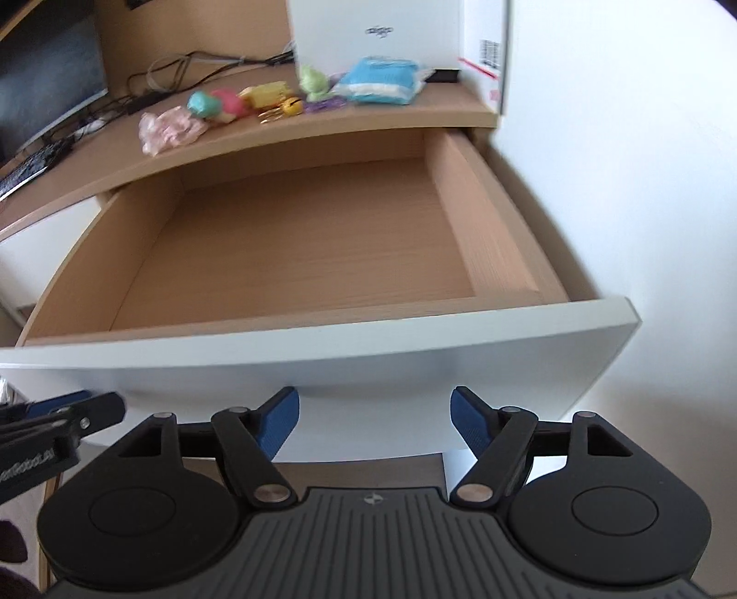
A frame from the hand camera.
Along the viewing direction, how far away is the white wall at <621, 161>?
13.5 centimeters
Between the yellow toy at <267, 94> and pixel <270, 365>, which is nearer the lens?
pixel <270, 365>
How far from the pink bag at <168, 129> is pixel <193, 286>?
17.5 centimeters
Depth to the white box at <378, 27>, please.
31.3 centimeters
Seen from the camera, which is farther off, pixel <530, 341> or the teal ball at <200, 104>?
the teal ball at <200, 104>
